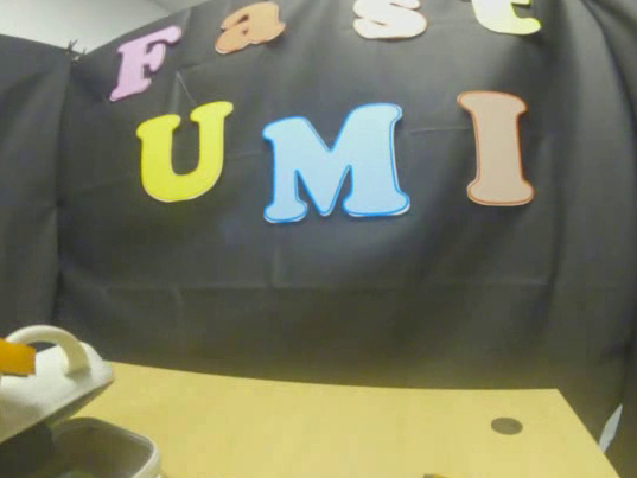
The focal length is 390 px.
From the lens, the spot at pixel [454, 151] is about 30 inches away.
Going straight from the spot at pixel [553, 127] to the spot at pixel [225, 320] covers 37 inches.
The depth of the spot at pixel [225, 320] is 35 inches.
